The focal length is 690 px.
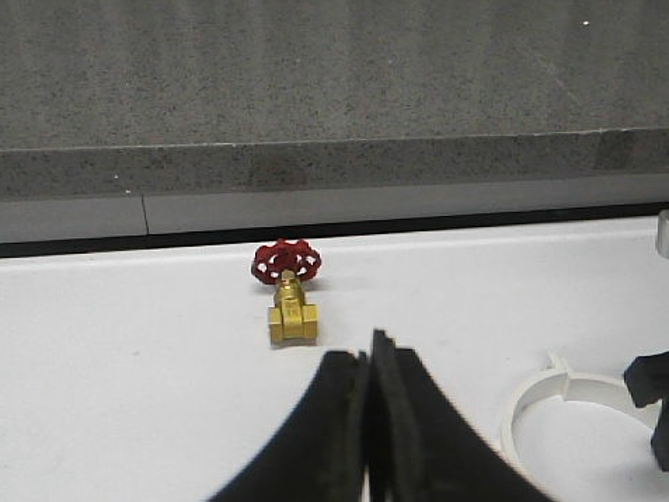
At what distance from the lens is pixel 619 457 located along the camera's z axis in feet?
1.350

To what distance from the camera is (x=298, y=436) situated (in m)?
0.090

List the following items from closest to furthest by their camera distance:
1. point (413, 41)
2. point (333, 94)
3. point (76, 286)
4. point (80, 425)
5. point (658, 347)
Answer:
point (80, 425)
point (658, 347)
point (76, 286)
point (333, 94)
point (413, 41)

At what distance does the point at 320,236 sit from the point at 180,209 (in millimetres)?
118

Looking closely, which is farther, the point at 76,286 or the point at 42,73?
the point at 42,73

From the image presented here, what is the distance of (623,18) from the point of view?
0.740 m

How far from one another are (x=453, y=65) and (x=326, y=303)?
26.9 centimetres

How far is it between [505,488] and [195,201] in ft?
1.636

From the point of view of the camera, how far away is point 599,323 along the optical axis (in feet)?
1.645

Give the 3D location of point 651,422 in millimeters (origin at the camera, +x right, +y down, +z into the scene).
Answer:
(198, 107, 427)

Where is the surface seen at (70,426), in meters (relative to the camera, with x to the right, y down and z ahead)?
(-0.159, 0.106, 0.429)

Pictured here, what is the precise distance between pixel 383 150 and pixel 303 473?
18.11 inches

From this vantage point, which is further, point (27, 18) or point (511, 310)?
point (27, 18)

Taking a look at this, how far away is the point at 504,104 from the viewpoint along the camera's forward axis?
57.0cm

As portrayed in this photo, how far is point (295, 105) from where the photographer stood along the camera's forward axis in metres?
0.563

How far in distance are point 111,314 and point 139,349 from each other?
44 mm

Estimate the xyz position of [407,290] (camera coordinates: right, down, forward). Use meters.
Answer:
(0.056, 0.031, 0.528)

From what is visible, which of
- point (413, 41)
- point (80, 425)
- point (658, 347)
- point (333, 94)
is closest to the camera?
point (80, 425)

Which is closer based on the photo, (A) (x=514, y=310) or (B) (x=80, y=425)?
(B) (x=80, y=425)

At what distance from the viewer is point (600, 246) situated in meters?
0.576

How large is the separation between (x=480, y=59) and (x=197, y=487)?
456 mm

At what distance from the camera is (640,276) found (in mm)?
543

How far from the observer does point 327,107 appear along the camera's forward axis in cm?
56.2
